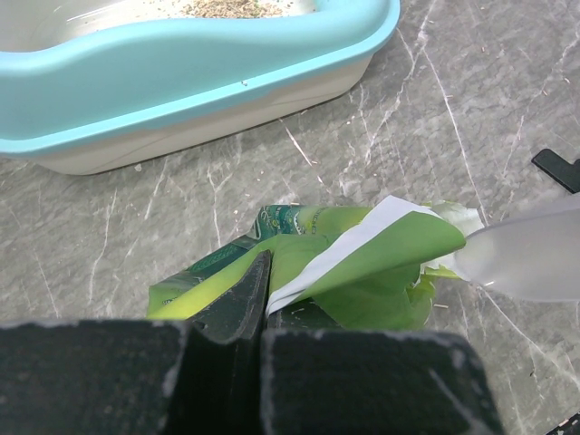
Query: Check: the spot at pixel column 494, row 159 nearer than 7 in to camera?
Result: No
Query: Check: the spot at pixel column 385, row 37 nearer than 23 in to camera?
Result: Yes
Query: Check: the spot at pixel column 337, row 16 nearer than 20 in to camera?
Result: Yes
